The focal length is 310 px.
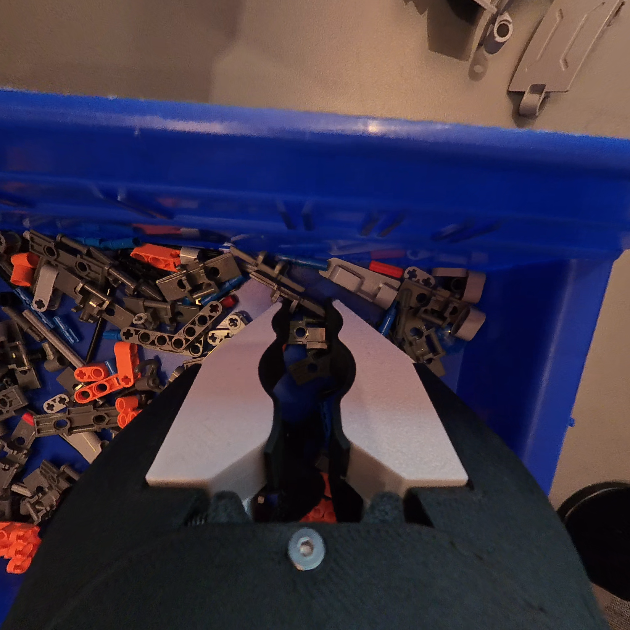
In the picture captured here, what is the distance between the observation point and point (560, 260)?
10.8 centimetres

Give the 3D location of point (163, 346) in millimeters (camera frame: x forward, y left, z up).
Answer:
(142, 71, -16)

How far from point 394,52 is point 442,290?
0.347 ft

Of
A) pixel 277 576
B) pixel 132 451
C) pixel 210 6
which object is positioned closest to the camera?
pixel 277 576

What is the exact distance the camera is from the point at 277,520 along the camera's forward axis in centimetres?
15.4

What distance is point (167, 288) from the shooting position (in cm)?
14.3

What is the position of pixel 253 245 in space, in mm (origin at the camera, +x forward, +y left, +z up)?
(135, 27, 29)

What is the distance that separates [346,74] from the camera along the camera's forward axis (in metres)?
0.145

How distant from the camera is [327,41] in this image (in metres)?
0.143

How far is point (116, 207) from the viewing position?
0.317 ft

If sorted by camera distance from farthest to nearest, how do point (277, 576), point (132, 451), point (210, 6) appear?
point (210, 6) → point (132, 451) → point (277, 576)

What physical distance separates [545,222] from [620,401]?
150 millimetres

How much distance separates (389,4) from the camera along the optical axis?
0.141 m

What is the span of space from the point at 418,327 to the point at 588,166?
105 millimetres

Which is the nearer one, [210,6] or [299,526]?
[299,526]

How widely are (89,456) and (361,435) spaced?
6.65 inches

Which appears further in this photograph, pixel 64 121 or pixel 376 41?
pixel 376 41

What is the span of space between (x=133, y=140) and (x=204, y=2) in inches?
5.42

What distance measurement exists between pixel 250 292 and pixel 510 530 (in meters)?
0.132

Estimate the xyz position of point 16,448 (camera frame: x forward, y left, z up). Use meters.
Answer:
(0.159, 0.163, -0.074)

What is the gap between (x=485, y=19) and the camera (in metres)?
0.141

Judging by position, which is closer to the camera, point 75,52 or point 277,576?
point 277,576

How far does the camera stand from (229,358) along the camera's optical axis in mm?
95
